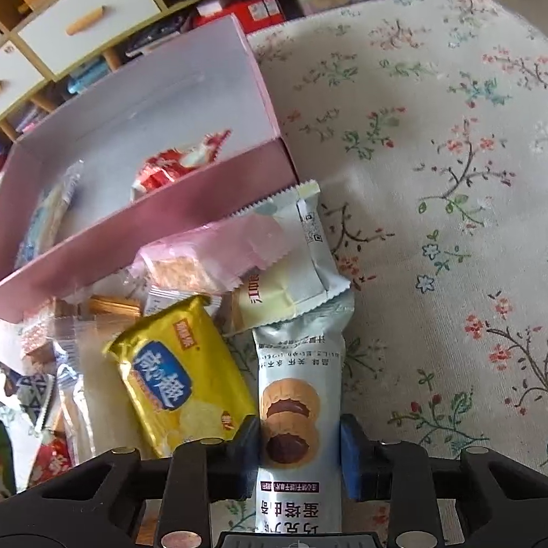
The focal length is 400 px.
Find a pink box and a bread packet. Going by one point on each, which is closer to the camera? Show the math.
Pink box: pixel (199, 86), depth ≈ 30.3 cm
Bread packet: pixel (300, 353), depth ≈ 13.9 cm
Depths: 13.9 < 30.3
Closer: bread packet
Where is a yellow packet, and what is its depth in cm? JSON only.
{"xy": [187, 389], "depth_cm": 17.5}
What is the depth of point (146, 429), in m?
0.177
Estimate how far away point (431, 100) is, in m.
0.227
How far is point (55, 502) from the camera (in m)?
0.060
